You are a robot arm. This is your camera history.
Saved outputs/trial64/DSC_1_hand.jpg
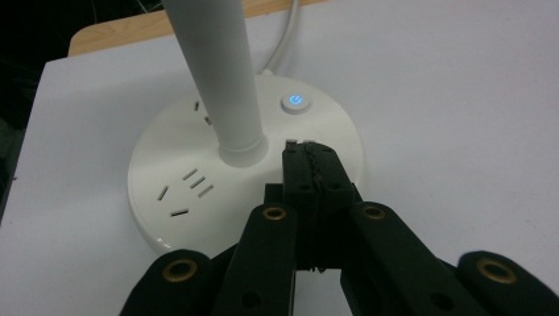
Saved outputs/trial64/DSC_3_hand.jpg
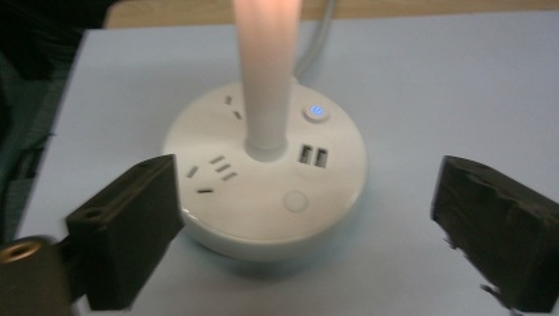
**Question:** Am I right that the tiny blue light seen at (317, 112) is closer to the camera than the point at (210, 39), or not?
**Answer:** yes

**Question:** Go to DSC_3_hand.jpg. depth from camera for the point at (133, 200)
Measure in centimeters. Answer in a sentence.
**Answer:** From where the picture was taken, the point at (133, 200) is about 7 cm away.

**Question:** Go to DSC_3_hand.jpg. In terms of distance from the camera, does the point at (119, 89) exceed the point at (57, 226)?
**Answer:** yes

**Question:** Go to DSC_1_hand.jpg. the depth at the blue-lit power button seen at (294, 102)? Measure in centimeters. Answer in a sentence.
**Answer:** From the lens, the blue-lit power button seen at (294, 102) is about 16 cm away.

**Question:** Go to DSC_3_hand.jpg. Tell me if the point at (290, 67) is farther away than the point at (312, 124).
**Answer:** no

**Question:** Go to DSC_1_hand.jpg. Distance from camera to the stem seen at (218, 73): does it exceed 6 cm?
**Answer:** yes

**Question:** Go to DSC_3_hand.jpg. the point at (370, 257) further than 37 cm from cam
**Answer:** no

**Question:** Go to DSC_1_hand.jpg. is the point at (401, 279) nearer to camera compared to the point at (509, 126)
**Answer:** yes

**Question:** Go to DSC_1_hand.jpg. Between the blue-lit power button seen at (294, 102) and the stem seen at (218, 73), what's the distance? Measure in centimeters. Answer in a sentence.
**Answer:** distance from the blue-lit power button seen at (294, 102) to the stem seen at (218, 73) is roughly 7 cm

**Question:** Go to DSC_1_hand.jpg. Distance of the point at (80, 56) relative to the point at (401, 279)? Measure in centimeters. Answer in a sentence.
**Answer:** Taking depth into account, the point at (401, 279) and the point at (80, 56) are 30 cm apart.

